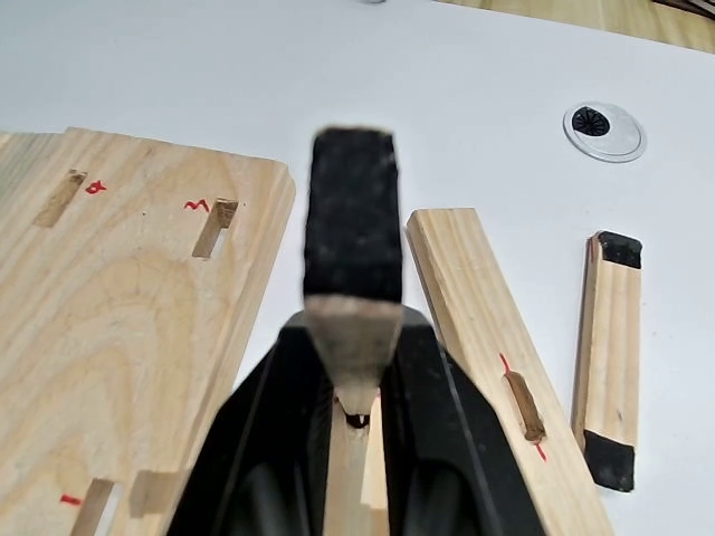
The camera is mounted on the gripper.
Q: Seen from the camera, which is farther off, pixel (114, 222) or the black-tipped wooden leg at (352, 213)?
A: pixel (114, 222)
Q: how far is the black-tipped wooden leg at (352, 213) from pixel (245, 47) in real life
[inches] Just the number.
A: 11.4
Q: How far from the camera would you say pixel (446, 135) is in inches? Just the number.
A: 9.4
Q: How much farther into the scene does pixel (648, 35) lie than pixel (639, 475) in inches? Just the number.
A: 5.3
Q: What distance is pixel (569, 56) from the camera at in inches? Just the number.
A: 10.7
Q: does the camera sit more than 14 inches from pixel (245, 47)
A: no
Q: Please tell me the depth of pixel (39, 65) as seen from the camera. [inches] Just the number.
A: 10.1
